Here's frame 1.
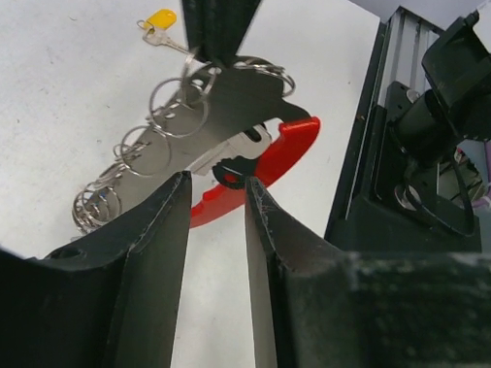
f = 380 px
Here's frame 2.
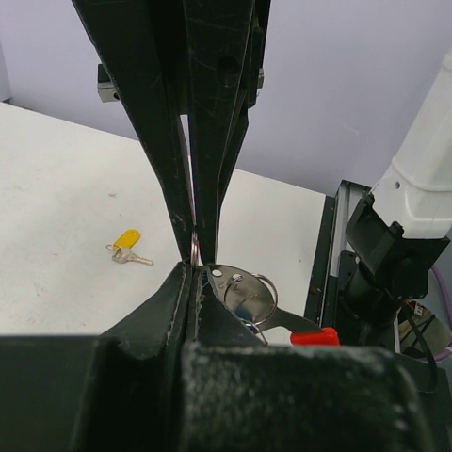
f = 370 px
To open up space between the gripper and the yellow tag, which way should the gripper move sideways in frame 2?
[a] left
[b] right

b

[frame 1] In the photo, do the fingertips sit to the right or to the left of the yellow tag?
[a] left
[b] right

b

